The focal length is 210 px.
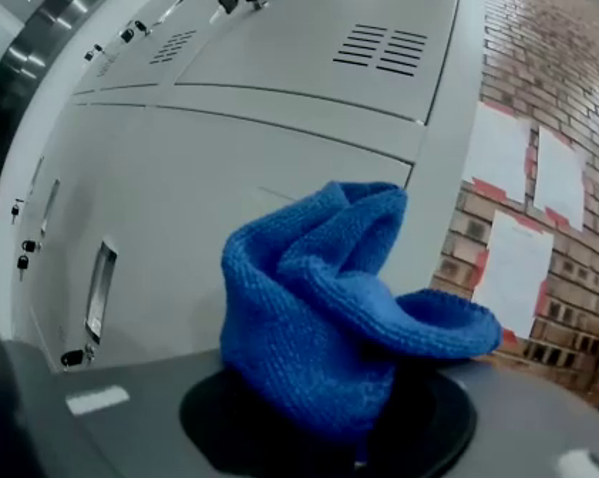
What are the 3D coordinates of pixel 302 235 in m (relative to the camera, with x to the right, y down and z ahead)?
(0.001, -0.001, 0.086)

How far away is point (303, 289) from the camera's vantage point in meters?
0.065

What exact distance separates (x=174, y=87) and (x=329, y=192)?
233 mm

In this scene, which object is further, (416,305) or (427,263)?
(427,263)

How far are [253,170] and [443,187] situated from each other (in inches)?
4.77

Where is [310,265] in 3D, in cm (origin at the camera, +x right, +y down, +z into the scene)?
(0.4, 0.9, 6.9)

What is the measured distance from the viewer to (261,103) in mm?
151

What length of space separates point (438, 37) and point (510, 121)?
0.645 m

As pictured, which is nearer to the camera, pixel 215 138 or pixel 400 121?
pixel 400 121

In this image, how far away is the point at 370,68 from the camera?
0.128 m

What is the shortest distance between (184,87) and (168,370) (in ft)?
0.819

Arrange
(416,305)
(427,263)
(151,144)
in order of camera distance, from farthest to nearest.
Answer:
1. (151,144)
2. (427,263)
3. (416,305)

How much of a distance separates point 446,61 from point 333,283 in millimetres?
187

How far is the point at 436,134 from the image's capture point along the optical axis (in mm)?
109

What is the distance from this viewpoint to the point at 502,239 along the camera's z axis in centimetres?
40.8

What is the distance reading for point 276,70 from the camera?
0.153 m

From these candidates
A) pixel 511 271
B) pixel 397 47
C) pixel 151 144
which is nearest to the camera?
pixel 397 47

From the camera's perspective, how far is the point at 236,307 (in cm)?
6.8

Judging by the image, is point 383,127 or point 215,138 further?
point 215,138

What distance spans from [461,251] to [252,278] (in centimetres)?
56.1

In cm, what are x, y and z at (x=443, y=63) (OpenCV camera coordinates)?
(10.6, -13.6, 11.1)

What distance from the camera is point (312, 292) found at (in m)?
0.064

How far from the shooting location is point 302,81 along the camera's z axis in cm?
14.3
